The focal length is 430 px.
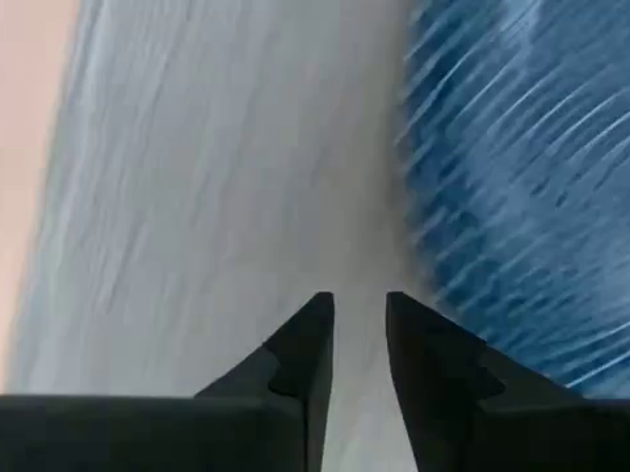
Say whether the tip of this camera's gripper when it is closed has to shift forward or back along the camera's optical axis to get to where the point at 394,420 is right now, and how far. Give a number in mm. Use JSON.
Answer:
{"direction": "forward", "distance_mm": 25}

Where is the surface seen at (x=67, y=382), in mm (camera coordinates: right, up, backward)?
(-72, -42, -123)

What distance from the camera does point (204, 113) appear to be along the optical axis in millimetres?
110

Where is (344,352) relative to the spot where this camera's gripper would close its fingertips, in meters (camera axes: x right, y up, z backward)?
(-0.003, -0.014, -0.018)

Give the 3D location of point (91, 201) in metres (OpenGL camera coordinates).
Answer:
(-0.059, 0.009, -0.113)

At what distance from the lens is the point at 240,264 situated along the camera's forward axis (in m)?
0.12

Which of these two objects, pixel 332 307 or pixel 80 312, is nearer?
pixel 332 307

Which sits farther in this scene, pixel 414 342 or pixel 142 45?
pixel 142 45

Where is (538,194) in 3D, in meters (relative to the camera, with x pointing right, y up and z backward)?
(0.061, 0.011, -0.115)

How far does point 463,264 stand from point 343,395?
0.05 metres

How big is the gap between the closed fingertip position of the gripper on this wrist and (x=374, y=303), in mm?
16

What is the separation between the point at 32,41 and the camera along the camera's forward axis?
4.09 inches

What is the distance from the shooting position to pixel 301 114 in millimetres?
112

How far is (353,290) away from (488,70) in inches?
2.72

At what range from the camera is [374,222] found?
0.12 m

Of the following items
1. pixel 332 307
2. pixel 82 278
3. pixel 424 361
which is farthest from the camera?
pixel 82 278

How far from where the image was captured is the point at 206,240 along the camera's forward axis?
117mm

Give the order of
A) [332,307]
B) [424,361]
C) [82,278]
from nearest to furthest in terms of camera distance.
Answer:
1. [424,361]
2. [332,307]
3. [82,278]

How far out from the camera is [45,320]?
0.12m

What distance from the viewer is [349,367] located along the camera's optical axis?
128mm

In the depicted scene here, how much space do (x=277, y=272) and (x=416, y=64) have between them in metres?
0.07

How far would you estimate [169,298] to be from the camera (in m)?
0.12

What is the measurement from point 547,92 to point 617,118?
0.02 m

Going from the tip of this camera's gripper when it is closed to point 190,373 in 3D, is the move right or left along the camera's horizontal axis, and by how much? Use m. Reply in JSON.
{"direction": "left", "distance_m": 0.049}

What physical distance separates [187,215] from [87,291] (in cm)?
3.5

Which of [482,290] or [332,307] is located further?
[482,290]
